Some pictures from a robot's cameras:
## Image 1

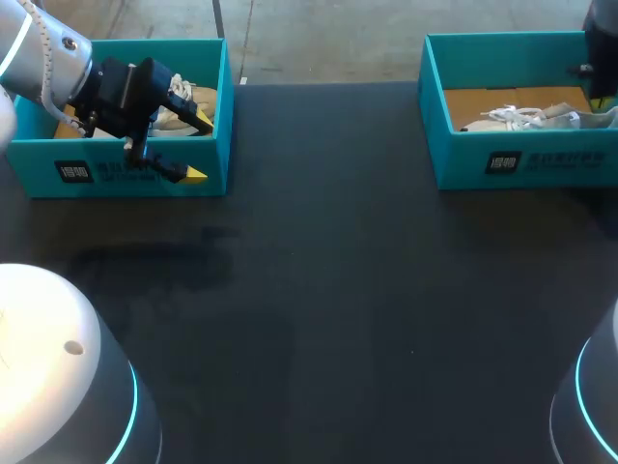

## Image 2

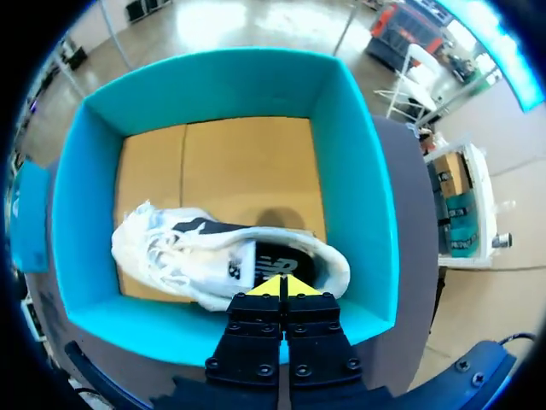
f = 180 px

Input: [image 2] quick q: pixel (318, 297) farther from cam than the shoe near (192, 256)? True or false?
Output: False.
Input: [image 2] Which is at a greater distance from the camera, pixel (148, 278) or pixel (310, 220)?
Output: Pixel (310, 220).
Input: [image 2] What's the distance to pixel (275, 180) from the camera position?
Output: 10.2in.
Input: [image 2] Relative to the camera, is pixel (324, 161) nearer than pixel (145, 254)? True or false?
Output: False.
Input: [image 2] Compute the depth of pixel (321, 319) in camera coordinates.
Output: 2.9in.
